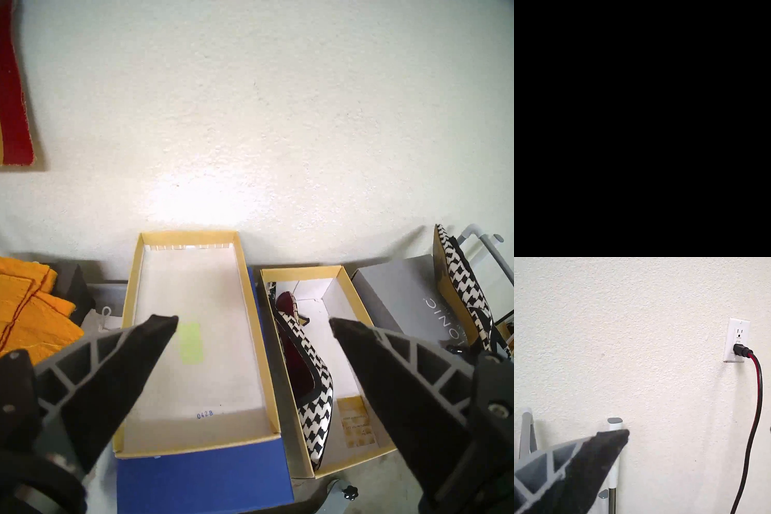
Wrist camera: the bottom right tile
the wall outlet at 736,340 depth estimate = 23.1 inches.
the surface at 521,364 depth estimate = 18.5 inches.
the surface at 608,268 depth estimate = 18.1 inches.
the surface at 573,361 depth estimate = 19.5 inches.
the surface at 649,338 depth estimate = 20.6 inches.
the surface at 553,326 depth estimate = 18.3 inches.
